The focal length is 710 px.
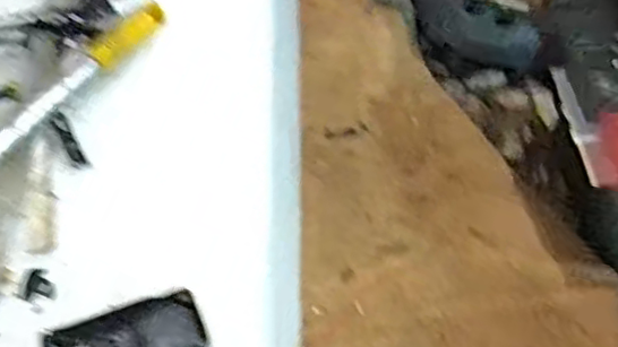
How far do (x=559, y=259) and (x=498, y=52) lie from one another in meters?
0.39

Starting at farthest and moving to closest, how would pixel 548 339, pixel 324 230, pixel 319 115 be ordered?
pixel 319 115
pixel 324 230
pixel 548 339

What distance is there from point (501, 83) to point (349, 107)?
265mm

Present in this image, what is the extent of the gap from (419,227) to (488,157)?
17.7 cm

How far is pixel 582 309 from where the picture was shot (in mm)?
908

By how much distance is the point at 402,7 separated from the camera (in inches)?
51.15

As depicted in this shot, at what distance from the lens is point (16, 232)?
58.8cm

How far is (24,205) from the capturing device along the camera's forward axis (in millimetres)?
605

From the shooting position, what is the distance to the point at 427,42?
4.172 ft

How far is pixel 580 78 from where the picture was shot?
974 millimetres

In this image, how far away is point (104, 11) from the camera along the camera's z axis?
76.2 centimetres

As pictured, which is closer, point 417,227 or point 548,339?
point 548,339

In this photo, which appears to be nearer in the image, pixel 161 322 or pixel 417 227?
pixel 161 322

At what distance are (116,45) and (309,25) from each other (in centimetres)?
55.6

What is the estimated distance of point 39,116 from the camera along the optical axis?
62.9 centimetres

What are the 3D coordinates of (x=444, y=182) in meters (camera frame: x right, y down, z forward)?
(0.188, 0.014, 1.068)

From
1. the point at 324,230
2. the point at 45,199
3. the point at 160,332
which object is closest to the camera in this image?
the point at 160,332

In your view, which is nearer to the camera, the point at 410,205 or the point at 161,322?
the point at 161,322

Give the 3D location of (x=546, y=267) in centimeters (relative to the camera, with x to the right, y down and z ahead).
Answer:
(29.1, 12.0, 95.6)

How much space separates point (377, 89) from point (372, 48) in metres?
0.09

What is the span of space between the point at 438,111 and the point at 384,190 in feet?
0.62

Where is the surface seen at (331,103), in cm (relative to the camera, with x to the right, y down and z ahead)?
(3.0, -10.8, 112.0)

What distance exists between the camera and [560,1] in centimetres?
115.3
